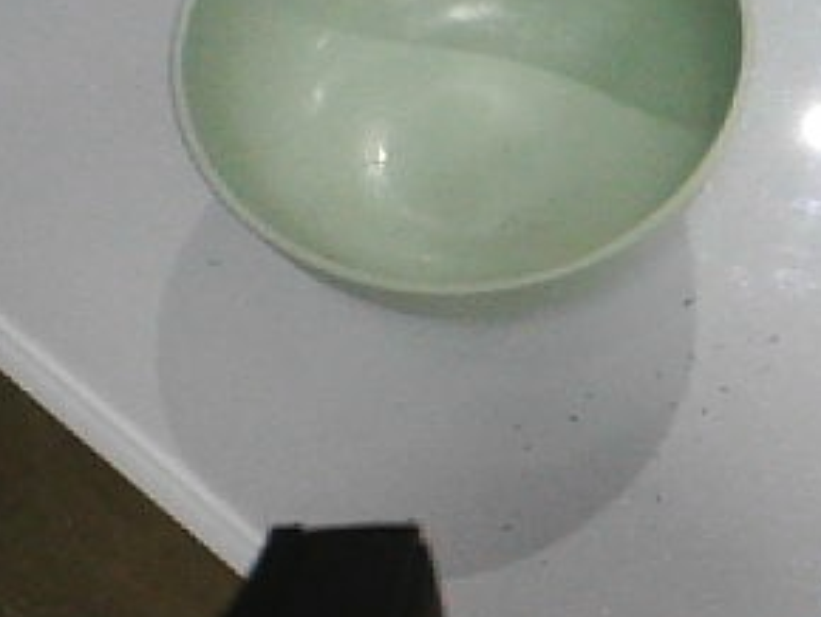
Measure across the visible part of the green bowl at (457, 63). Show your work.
Actual span ≈ 12.8 cm
Opposite edges: (176, 56), (740, 56)
Apparent span = 740 - 176 = 564 px
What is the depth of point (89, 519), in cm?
111.9
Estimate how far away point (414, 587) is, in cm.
10.7
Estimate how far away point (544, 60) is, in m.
0.38
